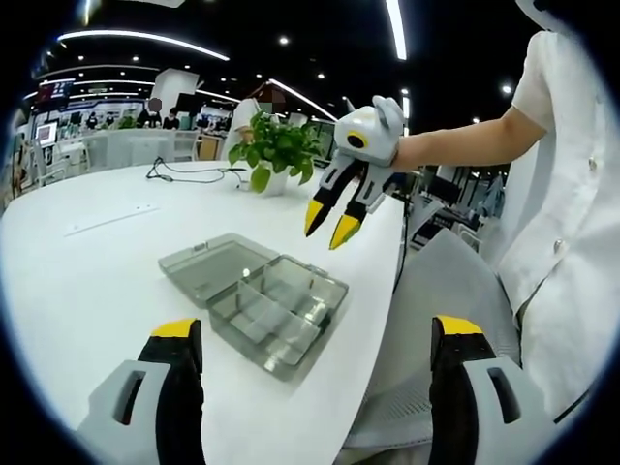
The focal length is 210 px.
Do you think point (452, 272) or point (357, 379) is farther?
point (452, 272)

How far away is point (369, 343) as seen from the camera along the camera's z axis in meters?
0.246

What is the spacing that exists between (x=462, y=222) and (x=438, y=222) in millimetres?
380

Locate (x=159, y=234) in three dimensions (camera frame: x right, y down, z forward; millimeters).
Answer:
(-312, 7, 323)

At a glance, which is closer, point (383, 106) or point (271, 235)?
point (383, 106)

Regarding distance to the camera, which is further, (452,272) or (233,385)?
(452,272)

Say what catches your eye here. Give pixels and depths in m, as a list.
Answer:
- box [276,311]: 0.212 m

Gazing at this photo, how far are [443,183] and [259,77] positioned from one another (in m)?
4.708

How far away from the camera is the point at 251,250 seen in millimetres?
339

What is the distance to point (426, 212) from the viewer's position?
4.446ft

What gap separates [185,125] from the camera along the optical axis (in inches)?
104.90

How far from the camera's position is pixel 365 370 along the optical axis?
20.3 centimetres

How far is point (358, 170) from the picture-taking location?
27.5 cm

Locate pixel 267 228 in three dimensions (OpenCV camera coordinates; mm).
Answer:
(-115, -8, 492)

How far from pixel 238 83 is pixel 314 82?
206.0cm

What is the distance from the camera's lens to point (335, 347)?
9.05 inches

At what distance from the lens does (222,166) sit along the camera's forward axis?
1059 millimetres

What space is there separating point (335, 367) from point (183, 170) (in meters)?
0.977
